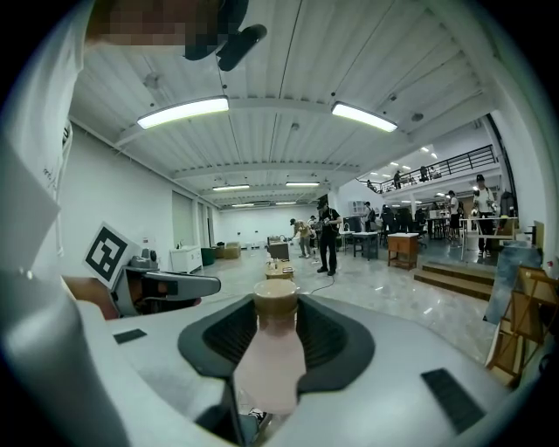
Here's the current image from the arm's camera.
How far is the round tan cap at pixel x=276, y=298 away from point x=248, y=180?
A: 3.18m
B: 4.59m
B
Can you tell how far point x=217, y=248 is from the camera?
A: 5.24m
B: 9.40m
A
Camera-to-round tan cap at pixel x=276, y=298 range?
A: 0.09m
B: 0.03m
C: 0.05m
A
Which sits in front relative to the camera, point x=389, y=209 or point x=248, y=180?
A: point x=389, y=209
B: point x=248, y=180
A
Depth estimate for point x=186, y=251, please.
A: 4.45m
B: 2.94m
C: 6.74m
B
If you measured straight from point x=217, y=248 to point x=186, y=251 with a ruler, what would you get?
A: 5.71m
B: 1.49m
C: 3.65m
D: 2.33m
D
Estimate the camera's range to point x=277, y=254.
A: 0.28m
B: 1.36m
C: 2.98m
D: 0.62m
C
